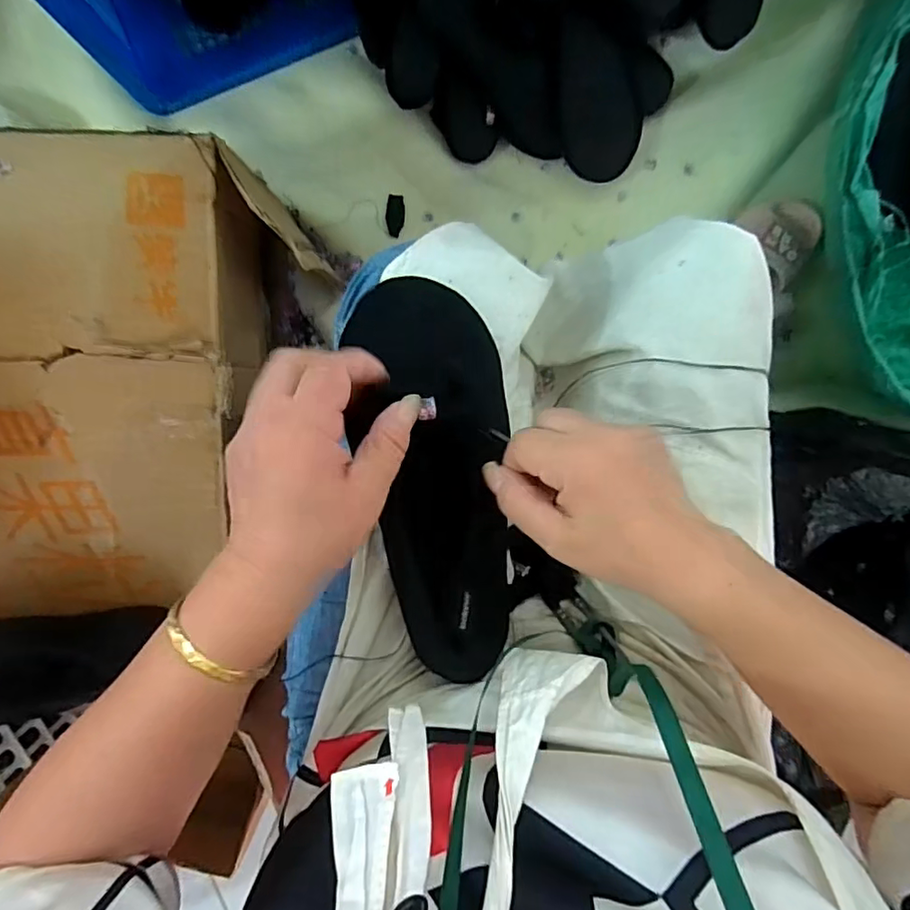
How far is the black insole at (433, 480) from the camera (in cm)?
34.8
